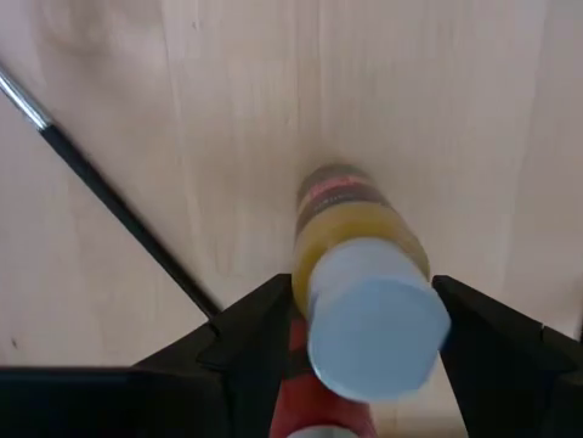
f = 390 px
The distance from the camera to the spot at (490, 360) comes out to 72 millimeters.
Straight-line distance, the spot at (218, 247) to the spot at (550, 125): 149 millimeters.
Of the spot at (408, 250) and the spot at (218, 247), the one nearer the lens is the spot at (408, 250).
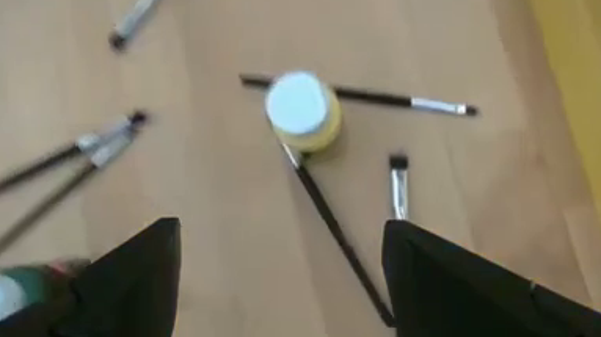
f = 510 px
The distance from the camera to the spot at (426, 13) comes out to 312 millimeters.
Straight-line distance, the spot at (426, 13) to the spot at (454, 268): 258 millimeters.
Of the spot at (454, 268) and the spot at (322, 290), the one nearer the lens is the spot at (454, 268).
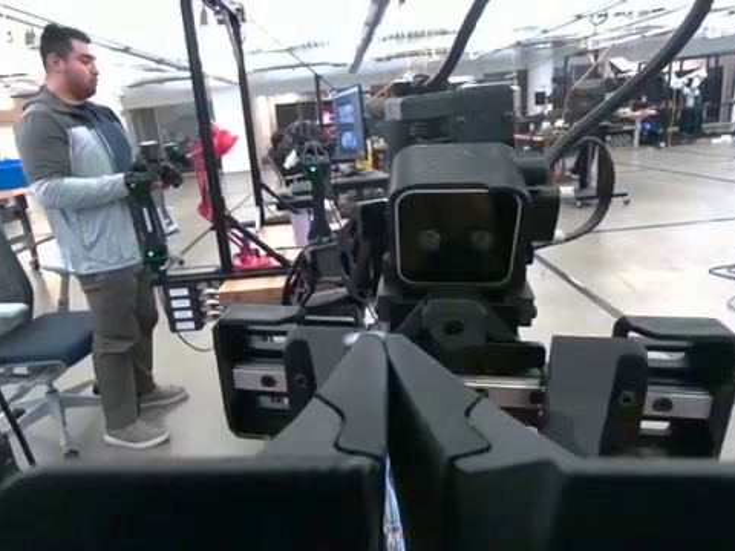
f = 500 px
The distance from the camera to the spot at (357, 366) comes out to 87 millimeters.
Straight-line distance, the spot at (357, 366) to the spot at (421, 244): 109 millimeters.
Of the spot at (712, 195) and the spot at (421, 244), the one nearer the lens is the spot at (421, 244).
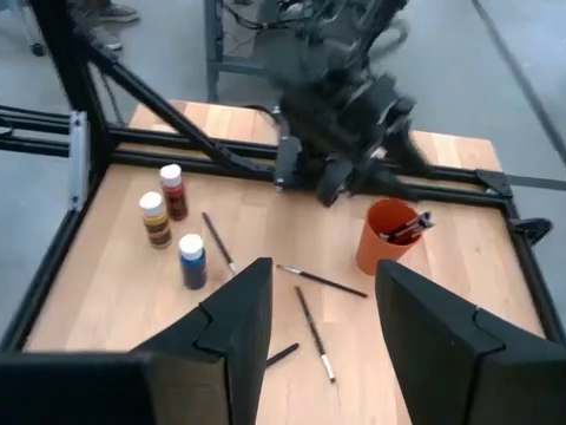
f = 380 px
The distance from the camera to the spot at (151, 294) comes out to 539 millimeters.
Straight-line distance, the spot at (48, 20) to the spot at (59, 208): 1290 millimeters.
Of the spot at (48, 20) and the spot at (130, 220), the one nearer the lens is the spot at (48, 20).
